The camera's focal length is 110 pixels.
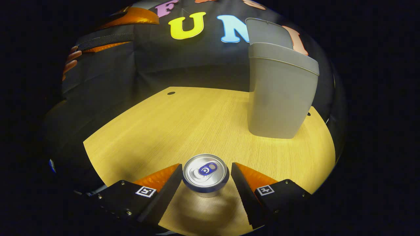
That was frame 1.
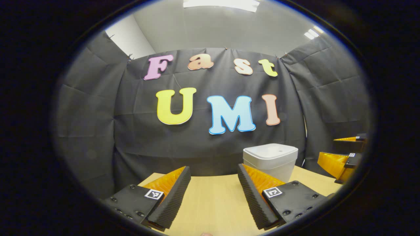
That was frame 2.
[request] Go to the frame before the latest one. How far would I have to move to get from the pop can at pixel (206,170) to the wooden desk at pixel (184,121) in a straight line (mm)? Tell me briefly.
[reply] I'd say 284 mm.
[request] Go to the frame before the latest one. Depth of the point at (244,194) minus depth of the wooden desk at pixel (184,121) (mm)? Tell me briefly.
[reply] I'd say -307 mm.
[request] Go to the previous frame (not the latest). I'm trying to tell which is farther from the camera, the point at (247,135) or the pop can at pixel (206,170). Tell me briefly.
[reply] The point at (247,135) is farther.
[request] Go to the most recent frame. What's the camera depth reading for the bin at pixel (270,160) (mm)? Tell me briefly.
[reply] Its depth is about 309 mm.
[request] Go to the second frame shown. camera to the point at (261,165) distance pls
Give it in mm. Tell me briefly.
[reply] 322 mm.
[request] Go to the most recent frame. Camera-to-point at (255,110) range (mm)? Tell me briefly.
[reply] Close to 878 mm.
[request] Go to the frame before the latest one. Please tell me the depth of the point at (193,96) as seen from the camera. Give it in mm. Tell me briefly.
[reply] That's 560 mm.
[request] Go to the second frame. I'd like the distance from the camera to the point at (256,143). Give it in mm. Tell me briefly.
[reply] It's 819 mm away.
